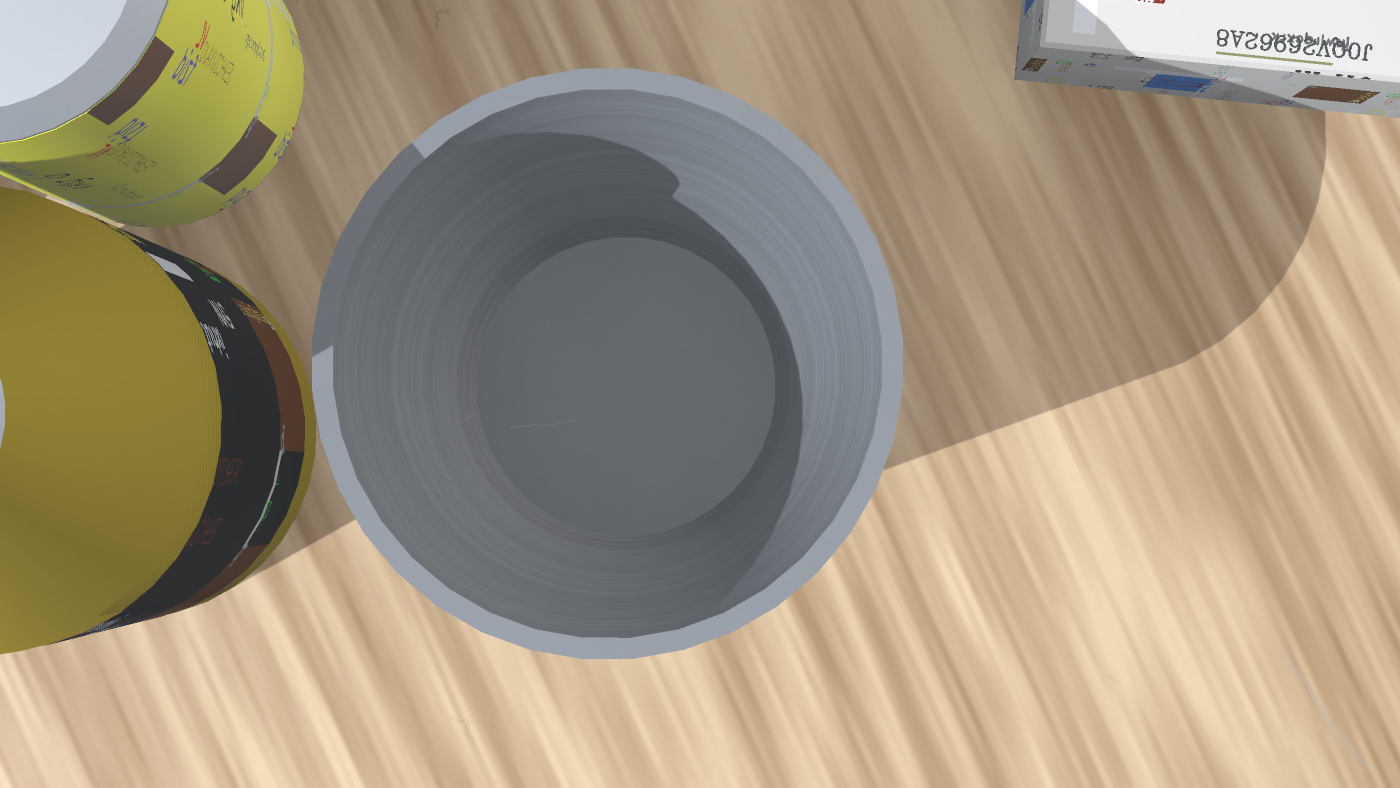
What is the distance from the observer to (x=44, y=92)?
1.251 feet

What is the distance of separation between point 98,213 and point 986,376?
15.7 centimetres

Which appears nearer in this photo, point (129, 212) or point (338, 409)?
point (338, 409)

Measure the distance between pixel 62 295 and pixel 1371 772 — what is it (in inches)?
10.03

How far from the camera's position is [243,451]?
1.420 feet

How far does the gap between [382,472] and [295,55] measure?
0.348 ft

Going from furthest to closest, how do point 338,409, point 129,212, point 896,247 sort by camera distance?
point 896,247 → point 129,212 → point 338,409

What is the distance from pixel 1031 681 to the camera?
51.2cm

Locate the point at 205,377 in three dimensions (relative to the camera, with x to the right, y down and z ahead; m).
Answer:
(-0.069, -0.002, 0.403)

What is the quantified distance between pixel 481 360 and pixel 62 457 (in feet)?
0.475

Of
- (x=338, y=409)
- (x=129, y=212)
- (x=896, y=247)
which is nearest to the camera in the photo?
(x=338, y=409)

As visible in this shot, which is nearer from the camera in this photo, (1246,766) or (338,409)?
(338,409)

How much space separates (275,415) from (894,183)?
0.122 meters

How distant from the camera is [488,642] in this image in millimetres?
513

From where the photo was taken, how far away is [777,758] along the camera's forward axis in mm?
512

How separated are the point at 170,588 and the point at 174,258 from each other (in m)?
0.052

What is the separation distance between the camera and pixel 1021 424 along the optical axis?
0.514 meters

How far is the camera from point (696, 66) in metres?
0.516

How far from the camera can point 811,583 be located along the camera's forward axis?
1.683 ft

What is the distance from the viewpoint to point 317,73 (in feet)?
1.692

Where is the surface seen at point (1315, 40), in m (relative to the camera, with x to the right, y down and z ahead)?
(0.101, -0.058, 0.475)

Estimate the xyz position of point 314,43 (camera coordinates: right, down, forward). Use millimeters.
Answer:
(-69, -63, 516)

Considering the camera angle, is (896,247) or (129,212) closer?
(129,212)
